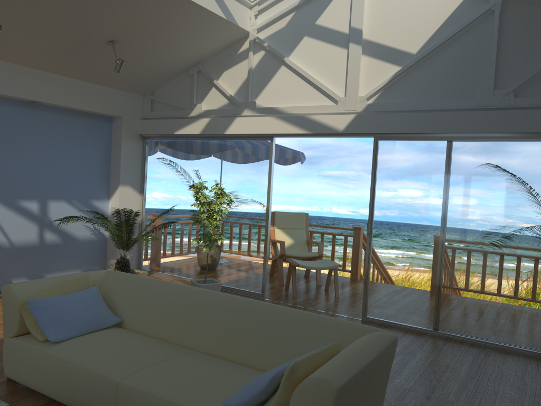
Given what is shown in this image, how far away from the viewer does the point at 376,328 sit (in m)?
2.62

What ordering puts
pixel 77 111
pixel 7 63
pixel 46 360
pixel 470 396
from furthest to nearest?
pixel 77 111 > pixel 7 63 > pixel 470 396 > pixel 46 360

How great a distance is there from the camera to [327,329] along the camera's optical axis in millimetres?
2659

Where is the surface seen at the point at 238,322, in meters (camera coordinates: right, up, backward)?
(-0.20, -0.74, -2.90)

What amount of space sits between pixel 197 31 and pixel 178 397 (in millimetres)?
4333

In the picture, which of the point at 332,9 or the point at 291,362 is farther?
the point at 332,9

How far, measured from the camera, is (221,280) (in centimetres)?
610

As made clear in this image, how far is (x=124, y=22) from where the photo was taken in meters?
4.92

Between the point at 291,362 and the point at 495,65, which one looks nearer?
the point at 291,362

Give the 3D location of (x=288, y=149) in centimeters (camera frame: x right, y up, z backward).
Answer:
(27, 81, -712)

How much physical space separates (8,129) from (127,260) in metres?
1.99

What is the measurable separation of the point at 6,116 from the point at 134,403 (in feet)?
13.8

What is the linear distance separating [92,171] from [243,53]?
2.56 meters

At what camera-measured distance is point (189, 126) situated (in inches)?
244

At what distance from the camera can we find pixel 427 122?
4.62 metres

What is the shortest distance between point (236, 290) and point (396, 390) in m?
2.94

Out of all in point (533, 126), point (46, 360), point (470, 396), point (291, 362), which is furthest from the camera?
point (533, 126)

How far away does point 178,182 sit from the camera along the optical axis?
6.48 m

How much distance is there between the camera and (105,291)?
11.6 ft

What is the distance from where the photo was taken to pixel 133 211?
614cm

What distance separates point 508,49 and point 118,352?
4161 millimetres

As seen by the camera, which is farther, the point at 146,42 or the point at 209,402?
the point at 146,42

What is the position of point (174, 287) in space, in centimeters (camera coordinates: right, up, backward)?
(-69, -60, -333)
